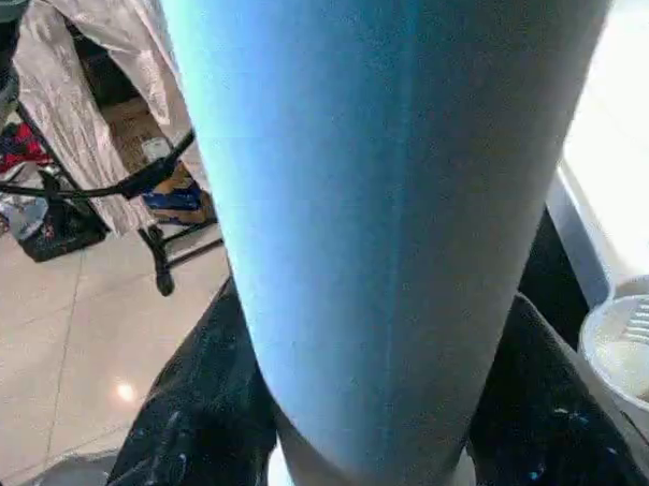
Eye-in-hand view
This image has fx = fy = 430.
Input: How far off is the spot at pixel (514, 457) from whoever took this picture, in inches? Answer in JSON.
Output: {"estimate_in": 2.6}
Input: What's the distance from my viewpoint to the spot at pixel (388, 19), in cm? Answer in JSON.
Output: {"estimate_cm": 3.6}
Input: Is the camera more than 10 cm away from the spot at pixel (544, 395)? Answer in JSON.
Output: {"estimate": false}
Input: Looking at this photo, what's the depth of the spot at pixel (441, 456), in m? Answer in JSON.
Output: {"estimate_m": 0.075}
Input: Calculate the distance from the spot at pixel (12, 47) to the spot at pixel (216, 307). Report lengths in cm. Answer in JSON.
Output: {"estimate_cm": 33.0}
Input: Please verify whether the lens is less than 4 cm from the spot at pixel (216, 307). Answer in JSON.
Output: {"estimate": false}
